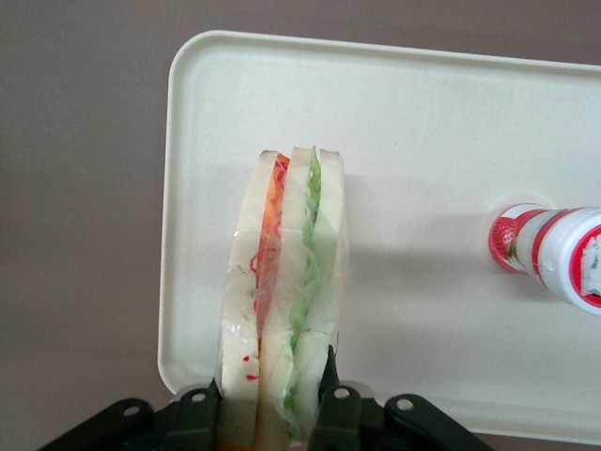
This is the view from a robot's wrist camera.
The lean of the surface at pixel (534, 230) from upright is 8 degrees.
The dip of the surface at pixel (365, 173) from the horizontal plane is 1 degree.
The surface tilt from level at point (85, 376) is 0 degrees.
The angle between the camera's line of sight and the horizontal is 83 degrees.
